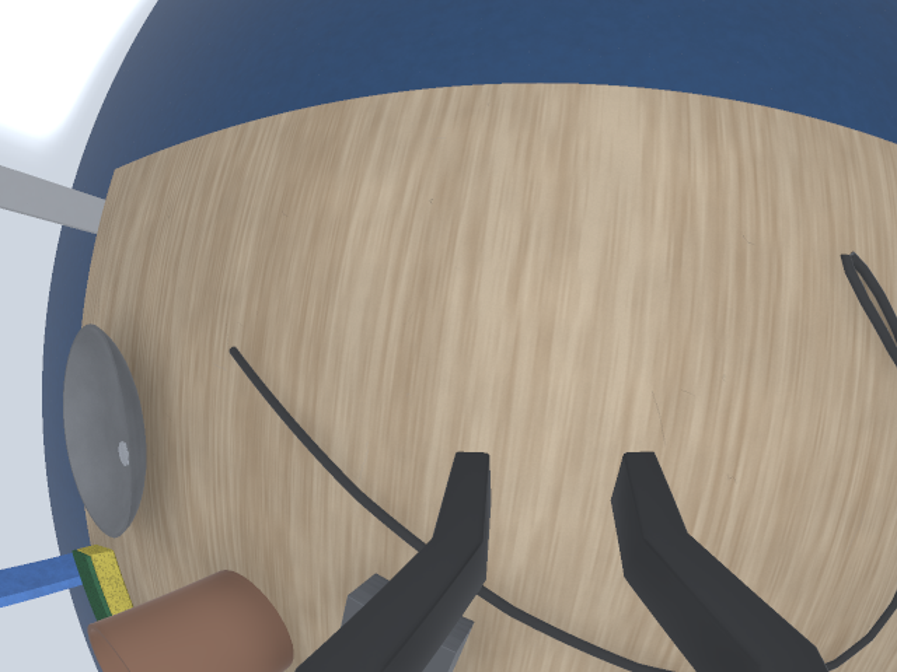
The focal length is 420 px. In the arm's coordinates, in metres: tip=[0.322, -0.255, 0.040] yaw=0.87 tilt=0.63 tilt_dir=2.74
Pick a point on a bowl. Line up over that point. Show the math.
Bowl: at (104, 430)
Spot straight below the gripper: (573, 437)
Error right in the picture ~ -0.385 m
Error up in the picture ~ -0.043 m
Picture right, in the arm's axes = (cos(yaw), sin(yaw)) = (cos(0.87), sin(0.87)) = (0.645, 0.764)
Picture up, in the arm's axes = (-sin(yaw), cos(yaw)) = (-0.764, 0.645)
Move = error right * picture right + error up * picture up = -0.385 * (0.645, 0.764) + (-0.043) * (-0.764, 0.645) = (-0.215, -0.322) m
New position = tip + move = (0.322, -0.255) + (-0.215, -0.322) = (0.107, -0.577) m
Distance to move = sqrt((-0.215)**2 + (-0.322)**2) = 0.387 m
Already lined up (within 0.02 m)? 0.387 >= 0.02, so no
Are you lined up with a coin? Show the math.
Coin: at (124, 452)
Spot straight below the gripper: (573, 437)
Error right in the picture ~ -0.335 m
Error up in the picture ~ -0.054 m
Picture right, in the arm's axes = (cos(yaw), sin(yaw)) = (cos(0.87), sin(0.87)) = (0.645, 0.764)
Picture up, in the arm's axes = (-sin(yaw), cos(yaw)) = (-0.764, 0.645)
Move = error right * picture right + error up * picture up = -0.335 * (0.645, 0.764) + (-0.054) * (-0.764, 0.645) = (-0.175, -0.291) m
New position = tip + move = (0.322, -0.255) + (-0.175, -0.291) = (0.147, -0.546) m
Distance to move = sqrt((-0.175)**2 + (-0.291)**2) = 0.340 m
Lined up (within 0.02 m)? 0.340 >= 0.02, so no
